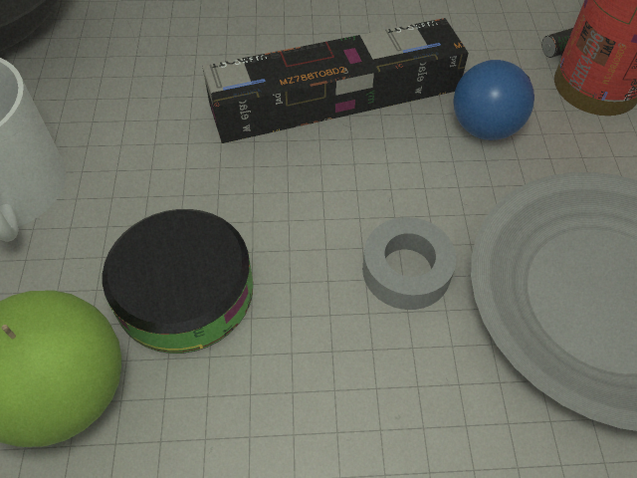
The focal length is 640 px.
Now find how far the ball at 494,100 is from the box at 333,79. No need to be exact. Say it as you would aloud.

one hundred thirteen millimetres

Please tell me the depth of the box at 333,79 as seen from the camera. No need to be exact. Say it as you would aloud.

four hundred fifty-three millimetres

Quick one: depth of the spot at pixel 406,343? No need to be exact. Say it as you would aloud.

three hundred eighty-three millimetres

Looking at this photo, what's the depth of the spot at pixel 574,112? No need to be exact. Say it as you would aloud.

four hundred ninety-one millimetres

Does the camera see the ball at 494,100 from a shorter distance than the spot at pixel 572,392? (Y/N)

N

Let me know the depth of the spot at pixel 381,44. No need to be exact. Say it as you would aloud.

four hundred seventy-five millimetres

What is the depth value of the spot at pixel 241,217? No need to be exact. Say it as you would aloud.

four hundred thirty-four millimetres

